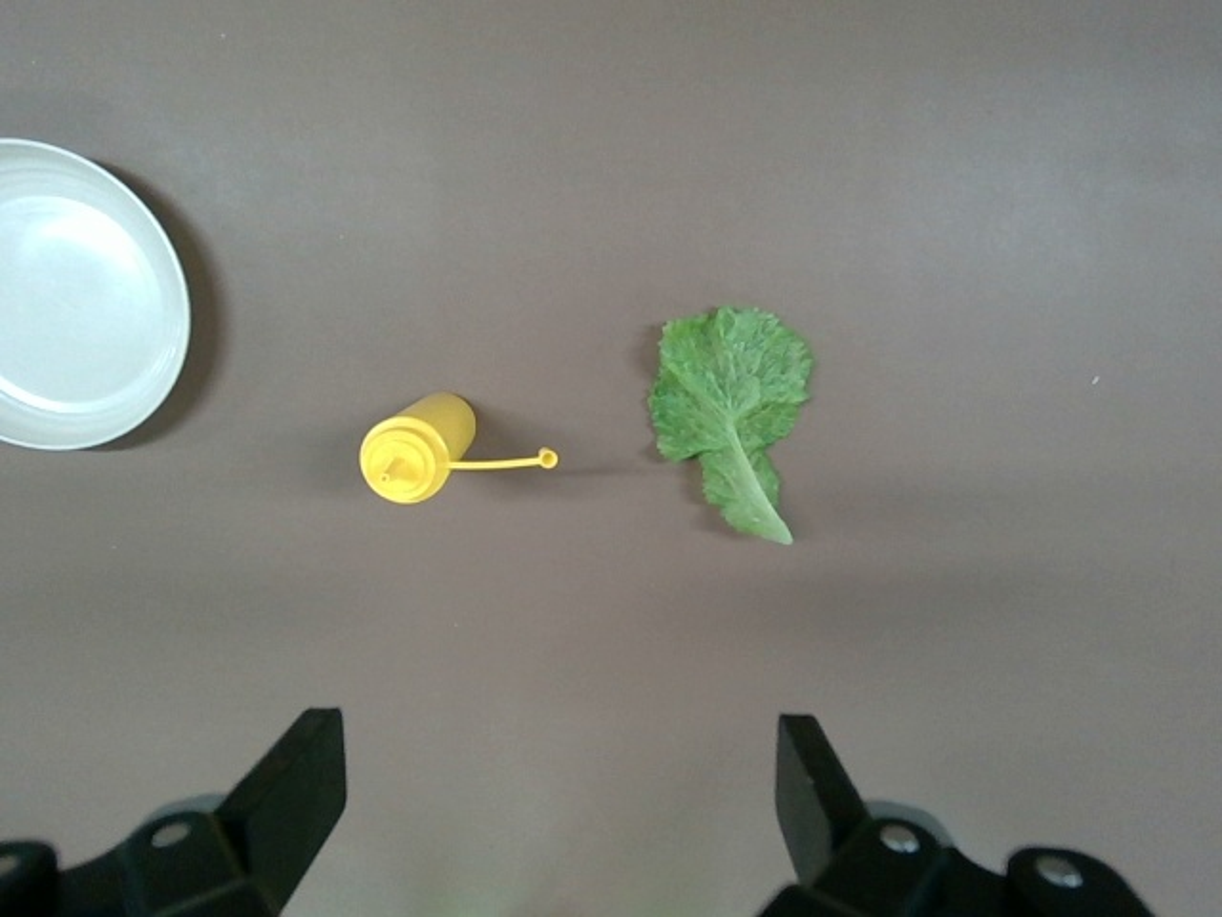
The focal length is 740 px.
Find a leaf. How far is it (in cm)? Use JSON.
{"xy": [728, 396], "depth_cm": 51.6}
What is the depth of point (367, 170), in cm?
49.7
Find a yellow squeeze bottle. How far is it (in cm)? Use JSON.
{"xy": [413, 449], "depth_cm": 38.5}
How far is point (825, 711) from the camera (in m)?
0.593
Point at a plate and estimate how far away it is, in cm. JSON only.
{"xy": [96, 306], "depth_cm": 50.3}
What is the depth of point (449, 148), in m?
0.496
